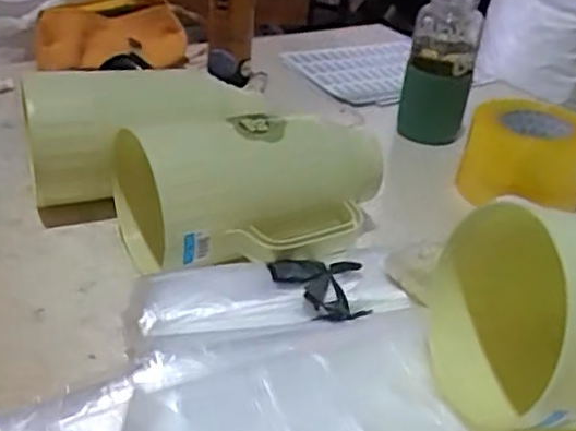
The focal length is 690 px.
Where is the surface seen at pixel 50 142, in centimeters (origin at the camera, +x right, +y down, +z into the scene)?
(-23.1, -7.1, 66.7)

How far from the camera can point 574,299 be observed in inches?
14.17

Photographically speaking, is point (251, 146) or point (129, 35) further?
point (129, 35)

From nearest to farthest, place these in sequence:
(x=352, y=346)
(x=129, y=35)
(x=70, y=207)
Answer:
(x=352, y=346) < (x=70, y=207) < (x=129, y=35)

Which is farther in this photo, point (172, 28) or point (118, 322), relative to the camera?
point (172, 28)

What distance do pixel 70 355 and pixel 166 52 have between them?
61.9 cm

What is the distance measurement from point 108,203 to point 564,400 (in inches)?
19.17

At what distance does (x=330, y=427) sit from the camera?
0.429 metres

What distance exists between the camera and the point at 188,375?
1.456 ft

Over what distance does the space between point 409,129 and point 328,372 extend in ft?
1.710

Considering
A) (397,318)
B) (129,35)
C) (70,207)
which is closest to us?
(397,318)

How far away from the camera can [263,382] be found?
1.475 ft

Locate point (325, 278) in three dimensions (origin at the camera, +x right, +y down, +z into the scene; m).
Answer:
(0.031, 0.052, 0.566)

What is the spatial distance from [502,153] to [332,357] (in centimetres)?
37.2

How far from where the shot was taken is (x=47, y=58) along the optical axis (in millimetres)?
967

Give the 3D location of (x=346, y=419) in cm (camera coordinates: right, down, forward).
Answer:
(3.7, 12.9, 43.5)

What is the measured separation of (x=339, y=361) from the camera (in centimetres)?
47.4

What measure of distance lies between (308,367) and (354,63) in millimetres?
771

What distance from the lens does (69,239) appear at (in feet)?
2.233

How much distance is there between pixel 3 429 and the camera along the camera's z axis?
0.426 m

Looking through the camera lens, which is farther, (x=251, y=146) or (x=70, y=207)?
(x=70, y=207)

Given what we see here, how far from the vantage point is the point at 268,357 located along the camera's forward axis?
46.9cm
